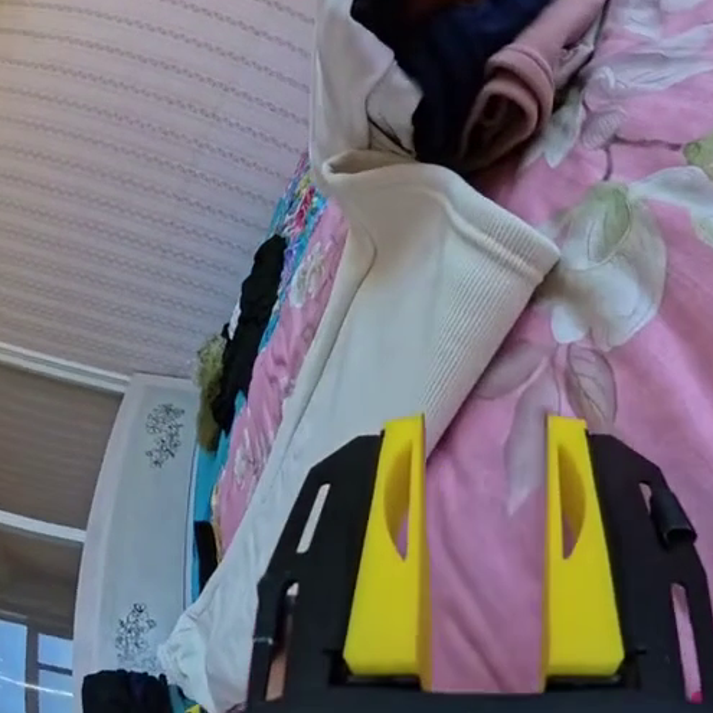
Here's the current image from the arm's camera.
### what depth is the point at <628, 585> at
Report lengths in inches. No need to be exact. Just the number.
2

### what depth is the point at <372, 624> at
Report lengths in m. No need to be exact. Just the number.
0.06

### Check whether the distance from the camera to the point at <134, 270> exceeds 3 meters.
no

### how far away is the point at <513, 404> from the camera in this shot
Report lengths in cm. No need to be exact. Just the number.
17

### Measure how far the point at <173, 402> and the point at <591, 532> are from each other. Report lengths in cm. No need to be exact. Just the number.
214

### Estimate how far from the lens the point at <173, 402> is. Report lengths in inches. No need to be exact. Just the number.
78

